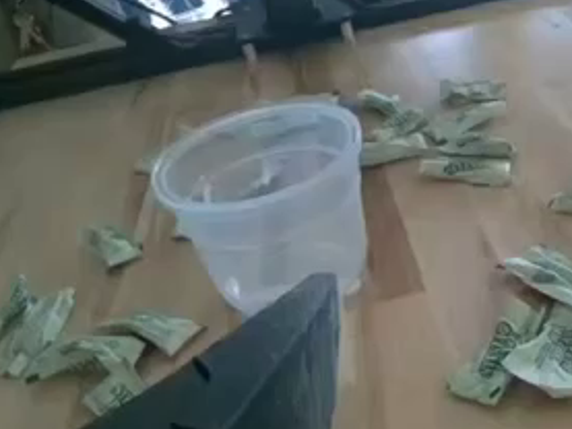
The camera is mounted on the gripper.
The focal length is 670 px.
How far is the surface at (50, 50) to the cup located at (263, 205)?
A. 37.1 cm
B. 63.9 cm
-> B
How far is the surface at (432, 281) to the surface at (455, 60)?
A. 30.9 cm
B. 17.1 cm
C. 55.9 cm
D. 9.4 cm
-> A
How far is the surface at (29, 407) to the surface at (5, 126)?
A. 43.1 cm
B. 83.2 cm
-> A
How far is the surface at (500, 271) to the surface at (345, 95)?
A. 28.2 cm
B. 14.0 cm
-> A
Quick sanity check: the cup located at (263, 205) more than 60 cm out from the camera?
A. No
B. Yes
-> A
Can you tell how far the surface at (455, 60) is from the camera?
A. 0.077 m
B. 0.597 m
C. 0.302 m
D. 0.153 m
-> B
